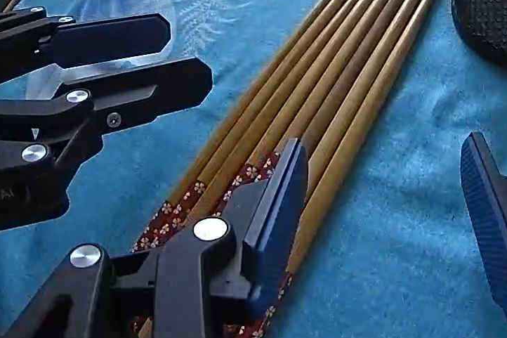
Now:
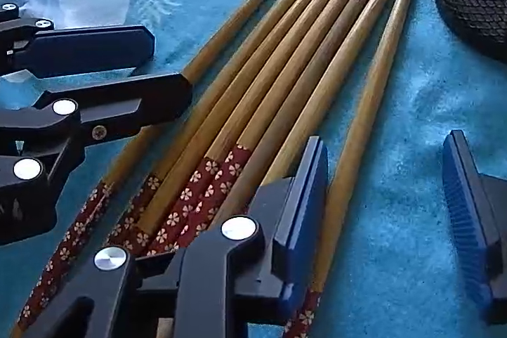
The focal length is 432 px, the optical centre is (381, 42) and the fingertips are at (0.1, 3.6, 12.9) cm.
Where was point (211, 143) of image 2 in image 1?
[251, 151]
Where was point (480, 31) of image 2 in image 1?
[492, 44]
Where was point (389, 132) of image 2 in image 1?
[410, 138]
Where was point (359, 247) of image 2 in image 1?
[382, 240]
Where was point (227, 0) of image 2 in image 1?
[265, 28]
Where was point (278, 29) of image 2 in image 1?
[310, 50]
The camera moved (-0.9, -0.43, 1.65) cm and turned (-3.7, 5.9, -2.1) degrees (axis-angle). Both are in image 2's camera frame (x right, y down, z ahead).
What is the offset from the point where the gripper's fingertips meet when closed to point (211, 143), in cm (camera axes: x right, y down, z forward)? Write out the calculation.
Same point in image 1: (251, 151)
Lens distortion: noticeable, but triangulation still works here
Without the rotation = (251, 151) rotated by (3.7, -5.9, 2.1) degrees = (199, 120)
Shift in y = 120 - 143 = -23 px
Pixels from centre = 120 - 42 = 78 px
Depth = (focal length × move down - pixels from centre × move ahead) / shift = (432 × (-0.43) - 78 × 1.65) / (-23) = (-185.76 - 128.7) / (-23) = -314.46 / (-23) = 13.7 cm
Right of the camera ≈ -5.8 cm
Down from the camera ≈ 3.5 cm
Offset = (right, down, depth) - fingertips = (-5.8, 3.5, 13.7) - (0.1, 3.6, 12.9) = (-5.9, -0.1, 0.8) cm
Would the fingertips close on that exact spot? no
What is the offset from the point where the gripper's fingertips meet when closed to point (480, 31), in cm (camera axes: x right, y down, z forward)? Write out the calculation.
Same point in image 1: (492, 44)
Lens distortion: small
Without the rotation = (492, 44) rotated by (3.7, -5.9, 2.1) degrees = (446, 19)
Shift in x = 446 - 480 = -34 px
Pixels from centre = 446 - 381 = 65 px
Depth = (focal length × move right - pixels from centre × move ahead) / shift = (432 × (-0.9) - 65 × 1.65) / (-34) = (-388.8 - 107.25) / (-34) = -496.05 / (-34) = 14.6 cm
Right of the camera = (x - centre x) × depth / focal length = (480 - 381) × 14.6 / 432 = 3.3 cm
Down from the camera = (y - centre y) × depth / focal length = (31 - 42) × 14.6 / 432 = -0.4 cm
Offset = (right, down, depth) - fingertips = (3.3, -0.4, 14.6) - (0.1, 3.6, 12.9) = (3.2, -4.0, 1.7) cm
Would the fingertips close on that exact spot? no
